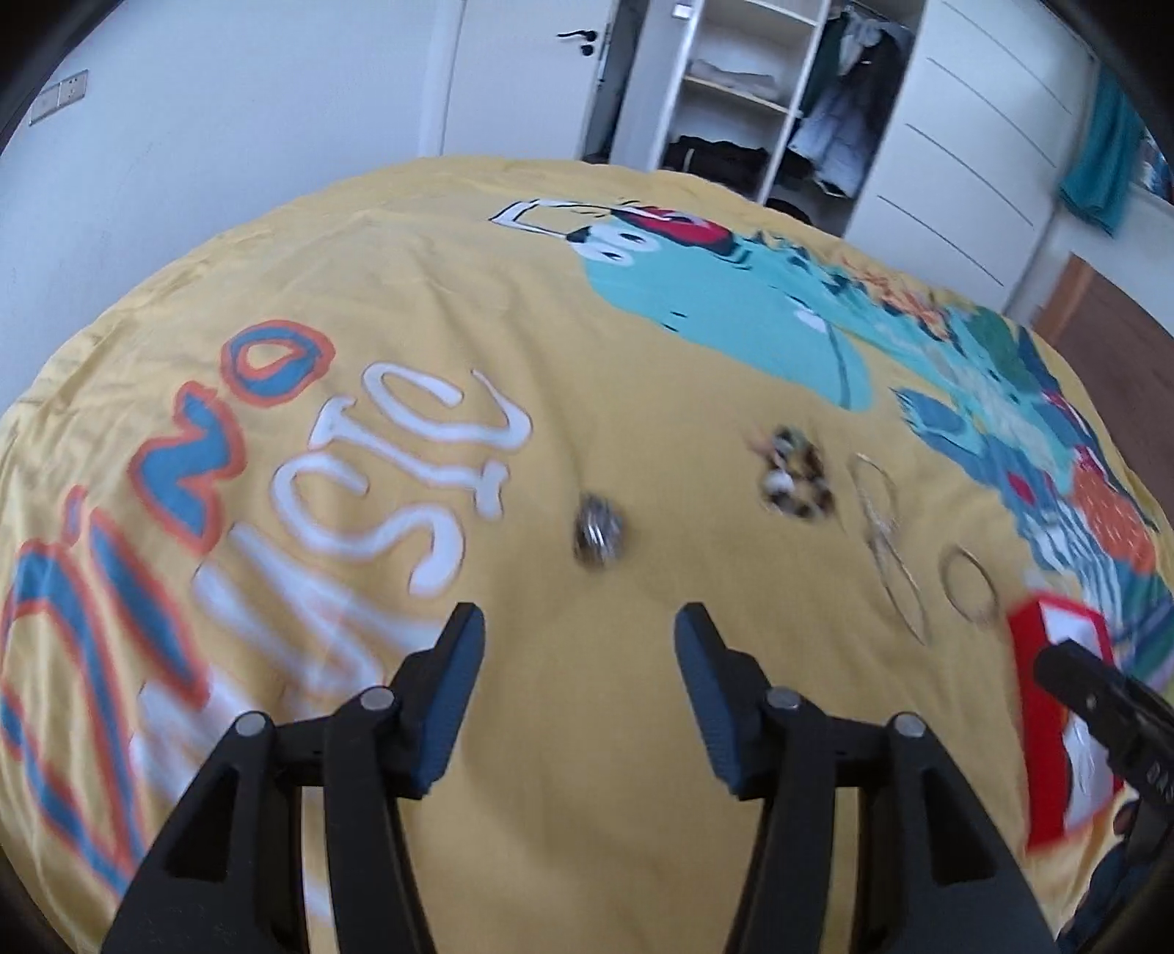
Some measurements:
Find the depth of the small silver pendant located at (597, 528). Measure in centimetres. A rough figure will do.
22
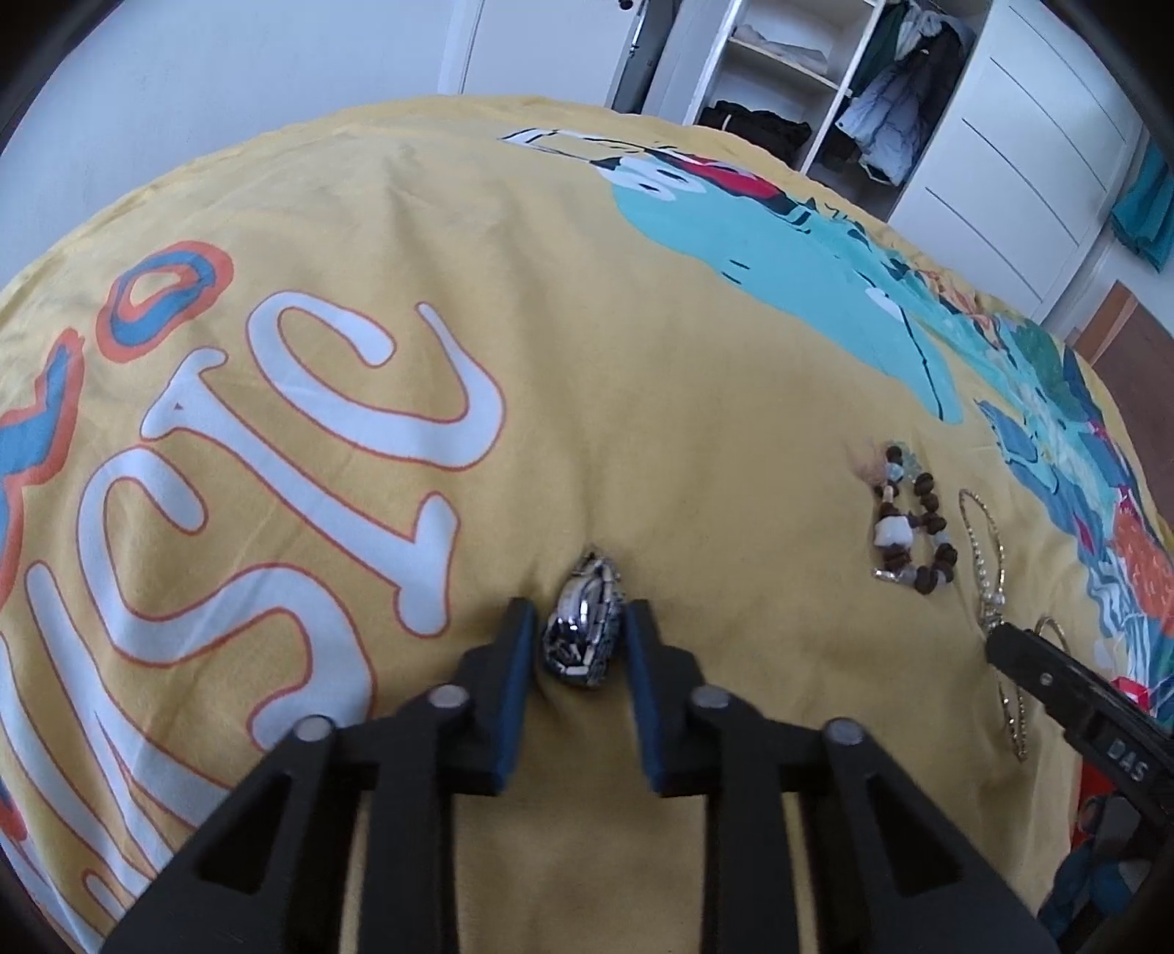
Find the depth of the metal watch located at (582, 635). Measure in centimetres. A rough figure will do.
10
